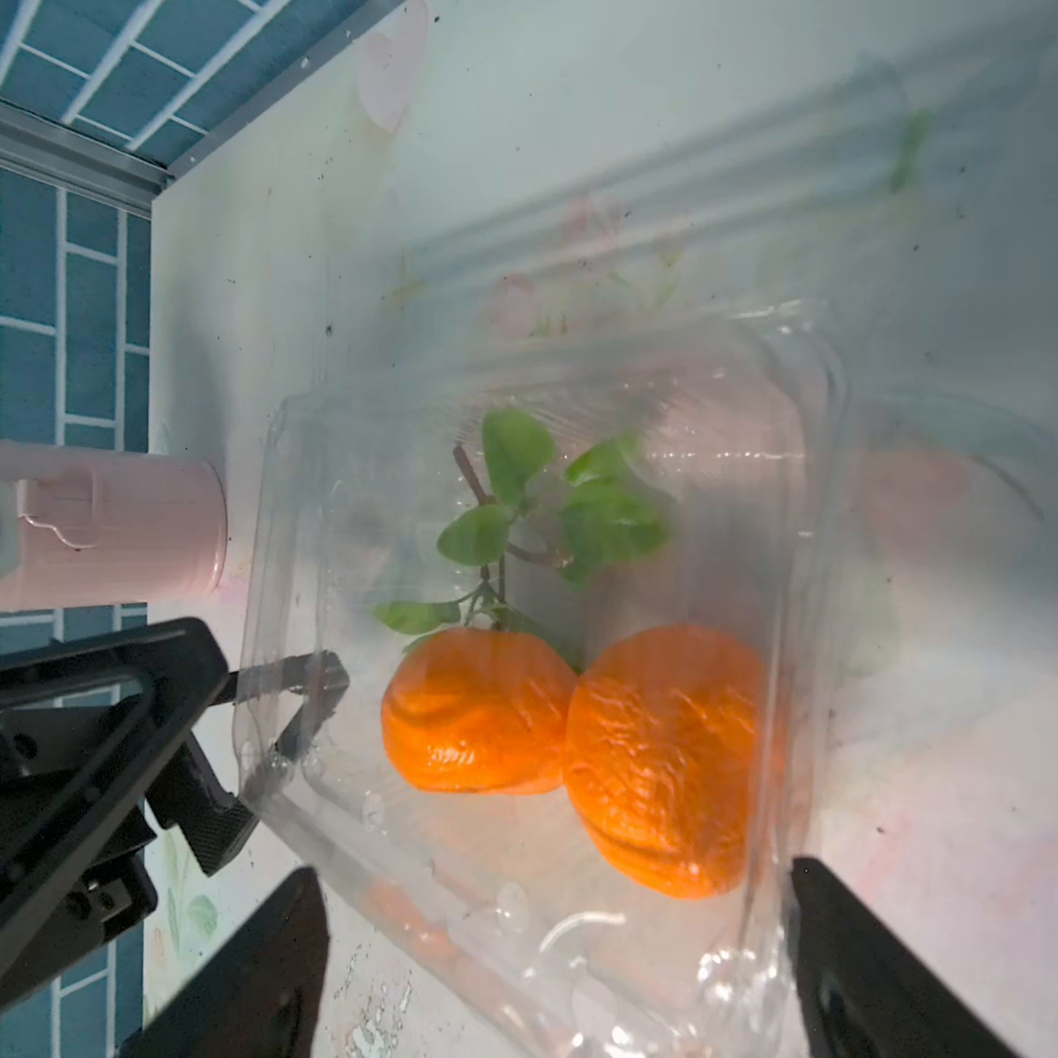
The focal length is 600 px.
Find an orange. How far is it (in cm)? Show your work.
Position in the image: (670, 692)
Edge pixels: (567, 748), (751, 768)
Apparent size = sqrt((751 - 567)**2 + (768 - 748)**2) = 185 px
Real size ~ 4.3 cm
Distance from the camera = focal length * real size / apparent size = 600 * 4.3 / 185 = 13.9 cm
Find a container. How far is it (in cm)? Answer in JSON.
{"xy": [123, 516], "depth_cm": 34.4}
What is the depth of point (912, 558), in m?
0.143
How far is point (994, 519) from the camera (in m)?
0.133
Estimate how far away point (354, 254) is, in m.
0.292
